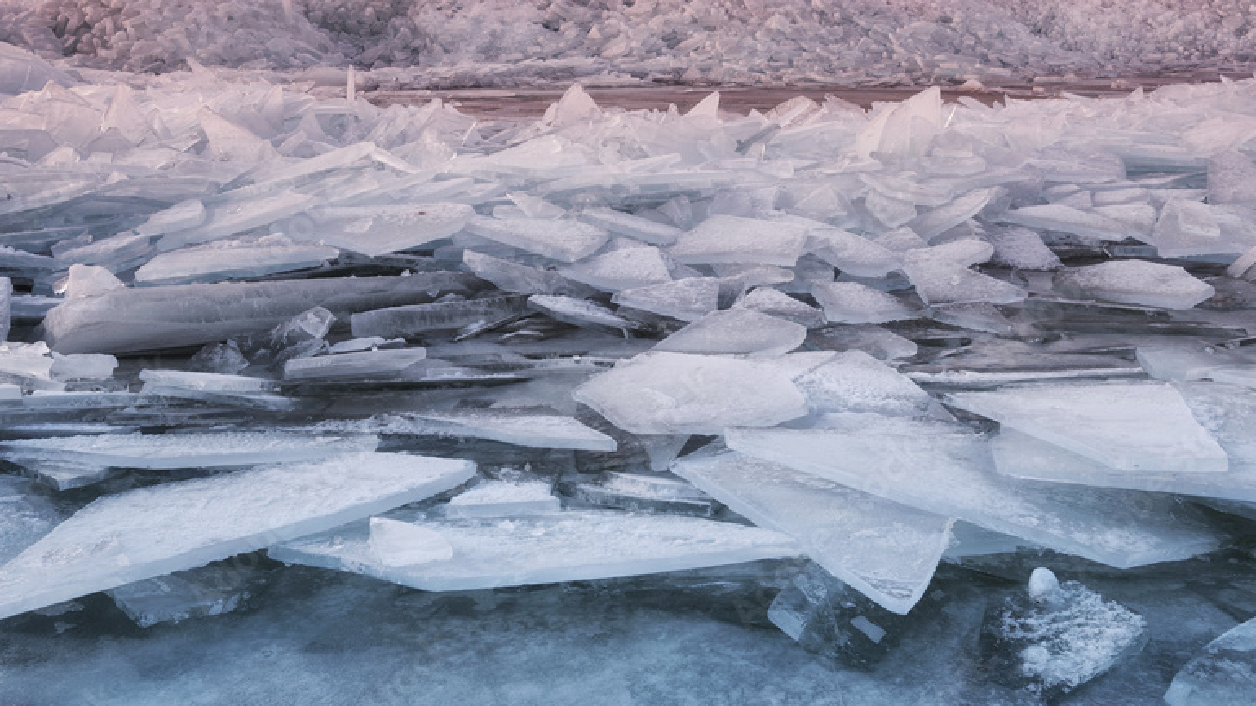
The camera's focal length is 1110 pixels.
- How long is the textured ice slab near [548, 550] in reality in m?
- 0.78 metres
